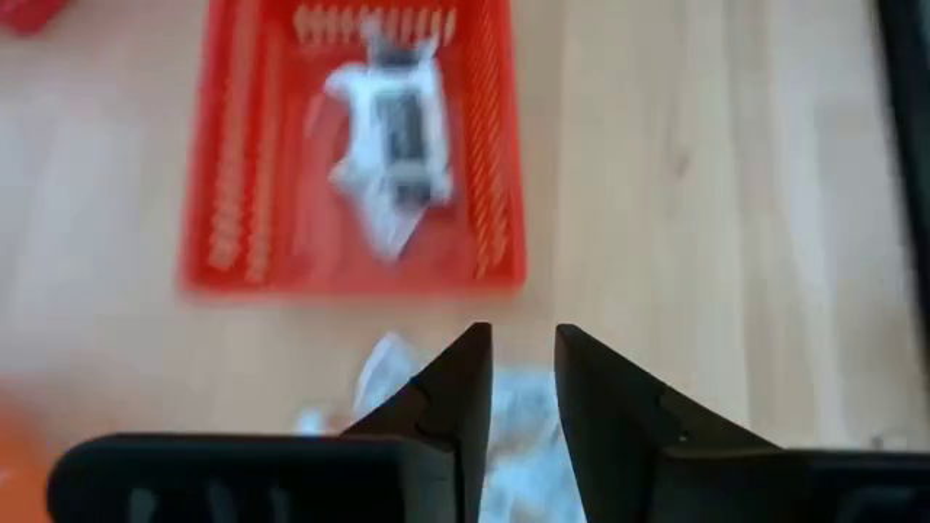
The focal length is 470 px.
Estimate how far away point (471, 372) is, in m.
0.081
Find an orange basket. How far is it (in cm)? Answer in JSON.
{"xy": [272, 238], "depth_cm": 20.8}
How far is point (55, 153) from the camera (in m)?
0.220
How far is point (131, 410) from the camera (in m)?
0.189
